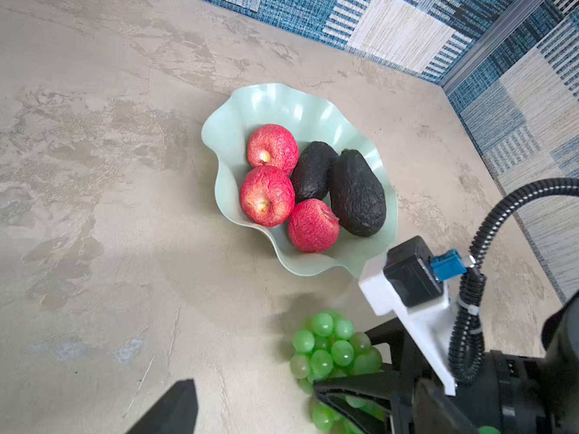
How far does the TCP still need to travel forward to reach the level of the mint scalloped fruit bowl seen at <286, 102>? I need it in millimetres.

~318mm

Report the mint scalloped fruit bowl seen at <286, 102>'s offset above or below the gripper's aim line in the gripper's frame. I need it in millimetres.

up 61mm

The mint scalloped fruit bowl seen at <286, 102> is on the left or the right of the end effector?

left

